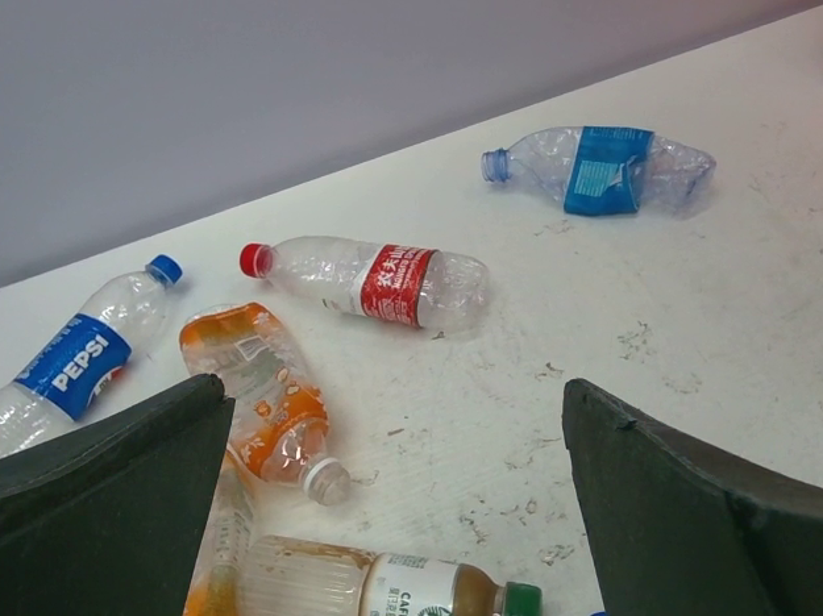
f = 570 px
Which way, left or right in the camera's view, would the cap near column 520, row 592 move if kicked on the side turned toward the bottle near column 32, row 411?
Right
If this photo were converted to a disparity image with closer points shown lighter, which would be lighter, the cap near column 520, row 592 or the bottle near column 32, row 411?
The cap
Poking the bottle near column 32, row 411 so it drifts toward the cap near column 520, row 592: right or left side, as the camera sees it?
Left
